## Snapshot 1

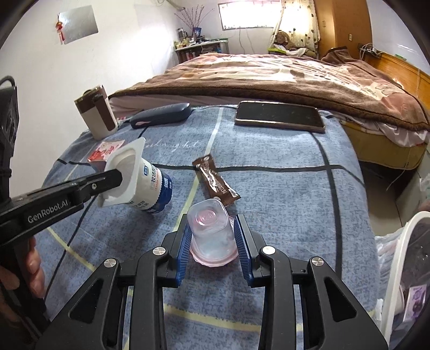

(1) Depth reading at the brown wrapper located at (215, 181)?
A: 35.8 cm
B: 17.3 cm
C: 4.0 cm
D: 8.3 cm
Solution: B
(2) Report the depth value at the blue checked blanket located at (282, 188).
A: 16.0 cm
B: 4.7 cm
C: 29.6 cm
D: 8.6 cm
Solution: A
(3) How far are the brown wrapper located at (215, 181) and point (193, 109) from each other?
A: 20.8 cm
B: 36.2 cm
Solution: A
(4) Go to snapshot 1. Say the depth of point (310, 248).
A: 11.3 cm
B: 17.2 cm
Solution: A
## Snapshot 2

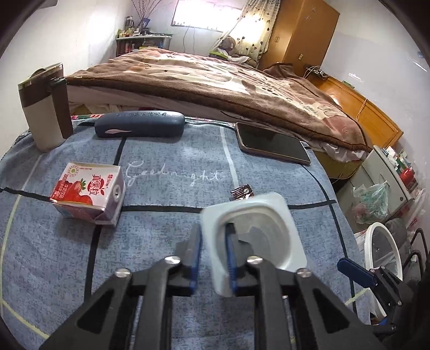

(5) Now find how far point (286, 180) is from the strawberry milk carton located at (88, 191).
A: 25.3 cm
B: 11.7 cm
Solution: A
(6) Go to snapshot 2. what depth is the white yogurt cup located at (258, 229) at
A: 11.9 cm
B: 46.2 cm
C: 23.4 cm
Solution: A
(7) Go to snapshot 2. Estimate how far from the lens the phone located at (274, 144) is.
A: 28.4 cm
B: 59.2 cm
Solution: A
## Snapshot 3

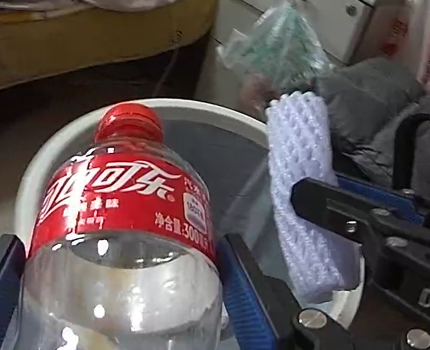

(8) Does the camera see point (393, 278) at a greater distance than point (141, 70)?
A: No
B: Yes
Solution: A
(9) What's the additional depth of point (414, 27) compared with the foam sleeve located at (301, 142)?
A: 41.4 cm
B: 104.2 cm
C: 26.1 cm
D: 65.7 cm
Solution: D
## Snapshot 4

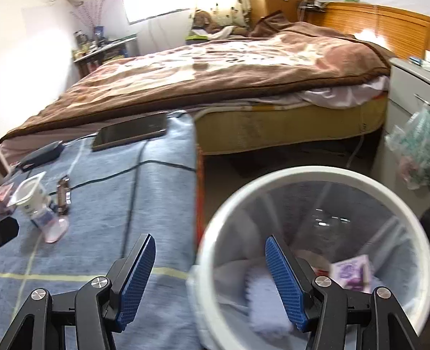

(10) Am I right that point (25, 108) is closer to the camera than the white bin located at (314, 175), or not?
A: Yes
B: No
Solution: B
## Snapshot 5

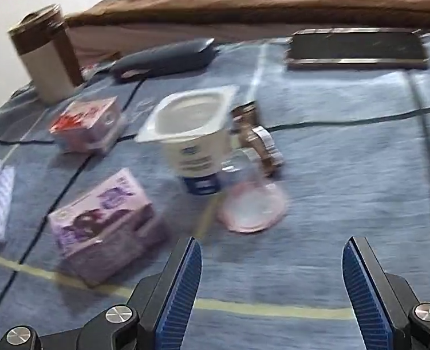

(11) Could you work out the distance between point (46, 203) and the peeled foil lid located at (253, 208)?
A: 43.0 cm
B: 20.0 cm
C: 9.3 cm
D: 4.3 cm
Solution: B
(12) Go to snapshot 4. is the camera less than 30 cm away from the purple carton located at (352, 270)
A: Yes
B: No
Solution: A
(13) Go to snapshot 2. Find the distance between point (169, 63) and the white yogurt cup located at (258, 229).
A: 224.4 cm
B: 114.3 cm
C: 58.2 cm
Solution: B
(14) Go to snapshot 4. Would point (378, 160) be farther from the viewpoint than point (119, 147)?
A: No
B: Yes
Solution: B
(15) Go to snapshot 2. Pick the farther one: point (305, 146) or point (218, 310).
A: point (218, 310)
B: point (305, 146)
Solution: B
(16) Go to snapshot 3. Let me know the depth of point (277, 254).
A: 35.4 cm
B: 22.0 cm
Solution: A
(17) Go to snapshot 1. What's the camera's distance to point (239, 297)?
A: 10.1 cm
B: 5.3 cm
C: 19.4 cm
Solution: A
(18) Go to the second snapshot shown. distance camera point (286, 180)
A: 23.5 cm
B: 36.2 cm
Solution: A
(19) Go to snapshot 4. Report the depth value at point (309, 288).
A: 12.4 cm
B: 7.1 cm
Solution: B
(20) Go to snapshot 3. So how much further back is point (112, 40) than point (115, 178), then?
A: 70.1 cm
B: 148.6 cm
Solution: A
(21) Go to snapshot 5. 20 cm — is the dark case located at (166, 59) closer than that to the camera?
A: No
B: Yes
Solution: A
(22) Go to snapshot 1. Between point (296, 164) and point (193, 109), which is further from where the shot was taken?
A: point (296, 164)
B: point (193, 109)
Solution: B
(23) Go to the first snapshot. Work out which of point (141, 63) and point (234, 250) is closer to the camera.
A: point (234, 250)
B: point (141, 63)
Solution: A
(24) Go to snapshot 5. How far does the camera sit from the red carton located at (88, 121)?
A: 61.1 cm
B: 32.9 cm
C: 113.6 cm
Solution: B
